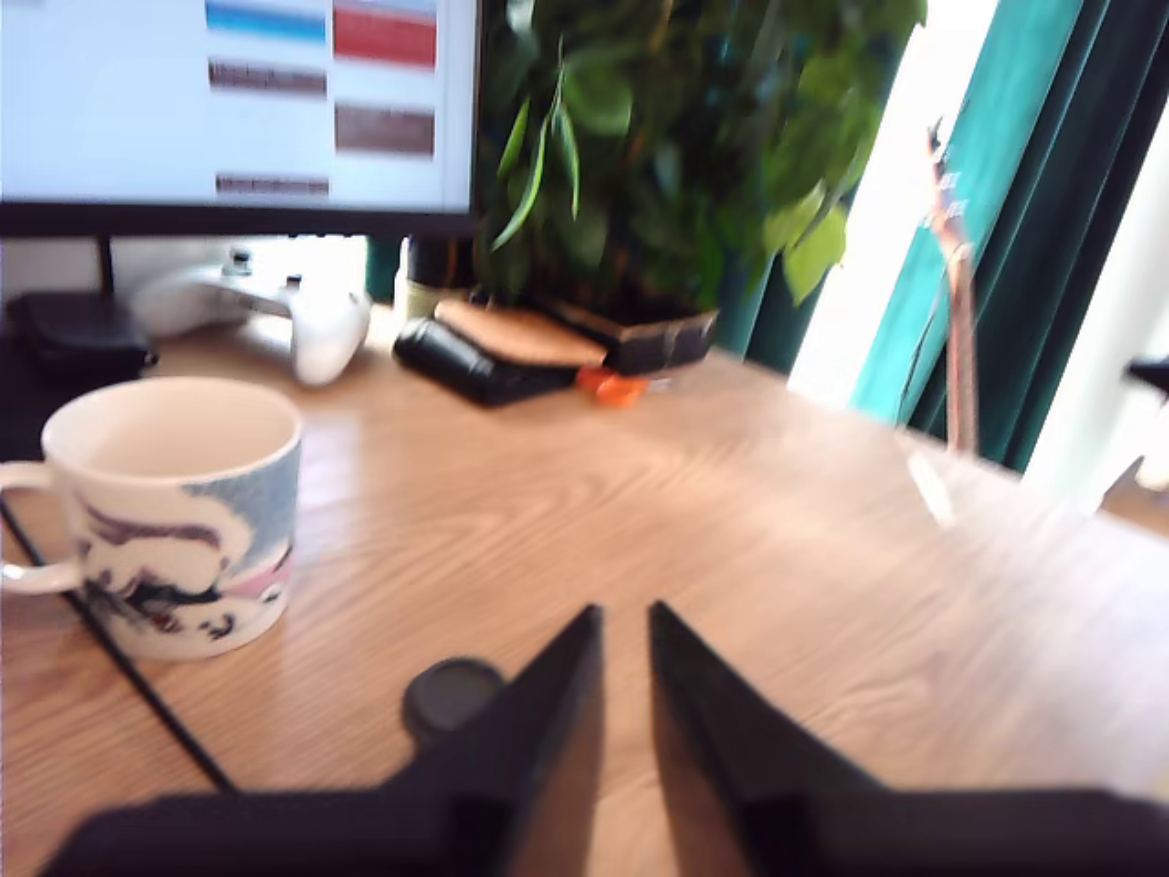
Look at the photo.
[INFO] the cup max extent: 111 mm.
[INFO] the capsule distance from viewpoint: 275 mm.
